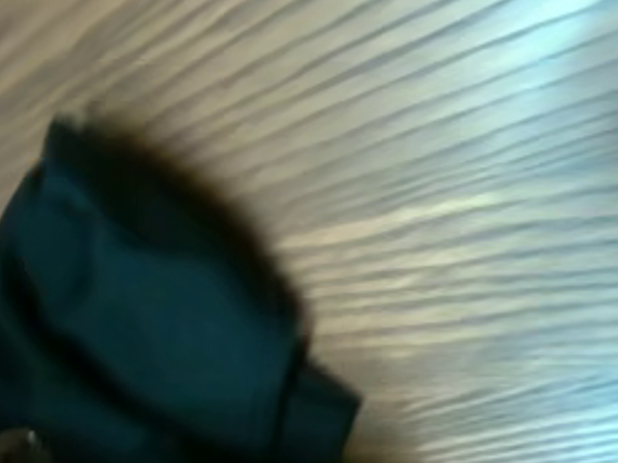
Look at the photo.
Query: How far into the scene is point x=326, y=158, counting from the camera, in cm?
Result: around 28.9 centimeters
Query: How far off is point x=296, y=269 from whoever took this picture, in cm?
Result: around 31.1 centimeters
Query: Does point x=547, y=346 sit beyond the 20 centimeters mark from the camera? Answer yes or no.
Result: yes
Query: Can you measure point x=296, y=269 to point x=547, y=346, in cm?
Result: around 9.8 centimeters
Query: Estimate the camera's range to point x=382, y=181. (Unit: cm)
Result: around 28.1 centimeters
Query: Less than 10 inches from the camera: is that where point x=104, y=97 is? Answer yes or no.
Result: no
